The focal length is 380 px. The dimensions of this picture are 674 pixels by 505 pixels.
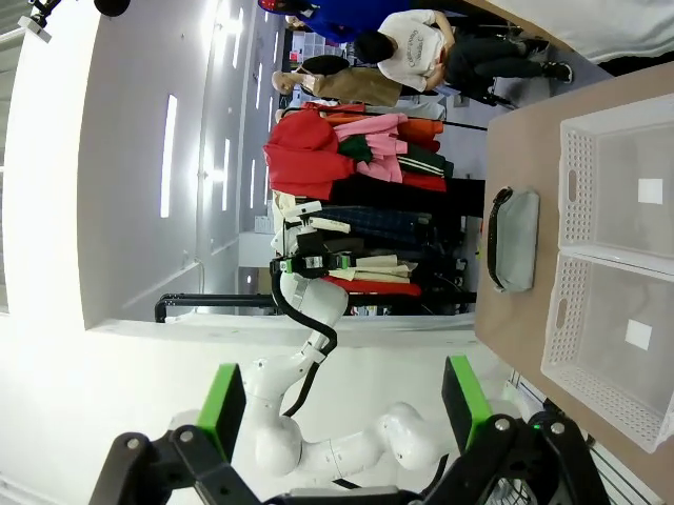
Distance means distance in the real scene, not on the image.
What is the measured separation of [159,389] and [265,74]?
560.5 cm

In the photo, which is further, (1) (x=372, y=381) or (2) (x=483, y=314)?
(1) (x=372, y=381)

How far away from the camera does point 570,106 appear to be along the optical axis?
0.579m

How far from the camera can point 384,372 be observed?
1.935m

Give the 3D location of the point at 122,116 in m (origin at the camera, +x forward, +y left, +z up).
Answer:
(2.032, 1.354, 0.897)

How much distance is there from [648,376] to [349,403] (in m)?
1.705

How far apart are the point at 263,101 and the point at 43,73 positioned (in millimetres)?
4852

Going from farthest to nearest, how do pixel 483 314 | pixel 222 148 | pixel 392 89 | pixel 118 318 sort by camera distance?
pixel 222 148 > pixel 392 89 > pixel 118 318 > pixel 483 314

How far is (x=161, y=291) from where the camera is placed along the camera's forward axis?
2880 mm

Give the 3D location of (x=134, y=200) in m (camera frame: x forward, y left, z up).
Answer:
(2.343, 1.388, 0.397)

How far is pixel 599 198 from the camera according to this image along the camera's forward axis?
522mm

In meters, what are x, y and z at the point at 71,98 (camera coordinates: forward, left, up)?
(1.561, 1.423, 0.856)

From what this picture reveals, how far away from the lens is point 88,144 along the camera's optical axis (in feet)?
5.603

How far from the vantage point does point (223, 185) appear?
4.620 metres

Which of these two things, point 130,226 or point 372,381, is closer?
point 372,381

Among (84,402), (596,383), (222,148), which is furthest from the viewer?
(222,148)

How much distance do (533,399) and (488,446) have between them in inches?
38.37

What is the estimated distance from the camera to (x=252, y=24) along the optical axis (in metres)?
4.888

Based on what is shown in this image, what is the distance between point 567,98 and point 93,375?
238.6 cm

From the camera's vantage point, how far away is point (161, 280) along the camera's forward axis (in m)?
2.898

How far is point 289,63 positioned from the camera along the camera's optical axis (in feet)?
20.730

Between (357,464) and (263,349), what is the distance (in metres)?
1.089

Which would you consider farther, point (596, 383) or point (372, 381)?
point (372, 381)
